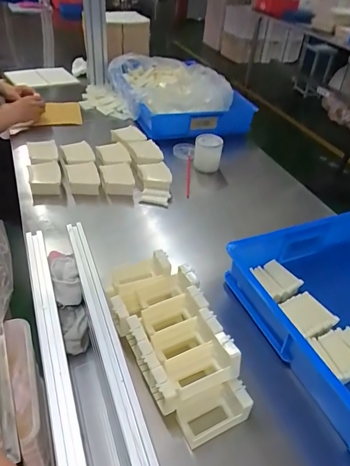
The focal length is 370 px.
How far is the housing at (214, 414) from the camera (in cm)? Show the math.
Opposite edges: (182, 432), (249, 395)
True size ≈ 11.3 cm
Apparent size = √((249 - 182)² + (432 - 395)²) = 77 px
Depth = focal length × true size / apparent size = 370 × 11.3 / 77 = 54.3 cm
